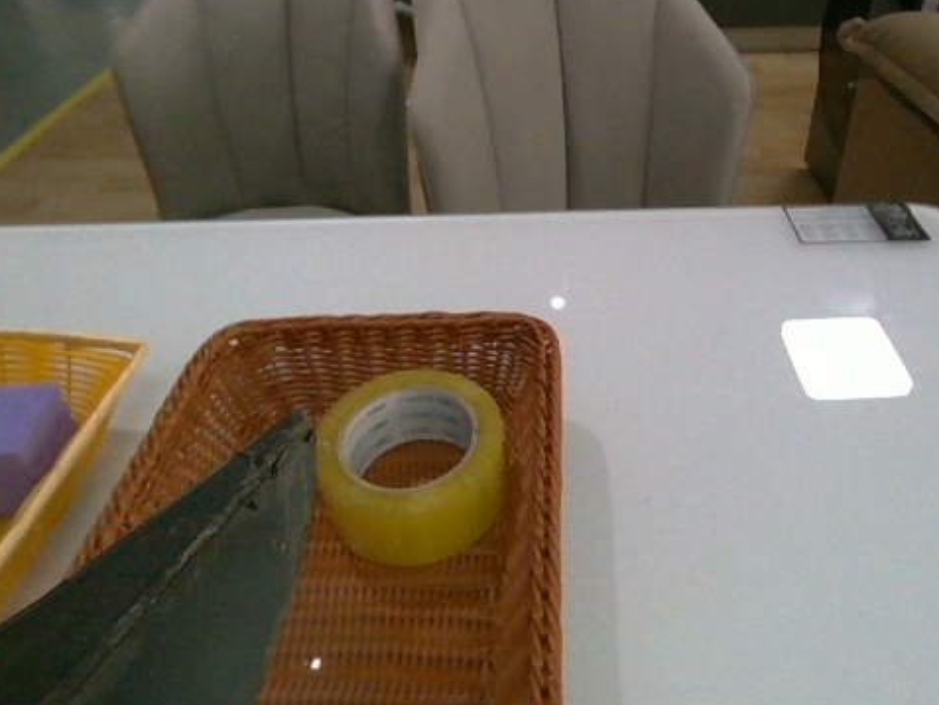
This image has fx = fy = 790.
L/R offset to the brown basket at (449, 640)	left 0.076 m
EE vertical move in image to aim at the brown basket at (449, 640)	down
Fingers up or down in cam image for the tape	down
left or right the tape	left
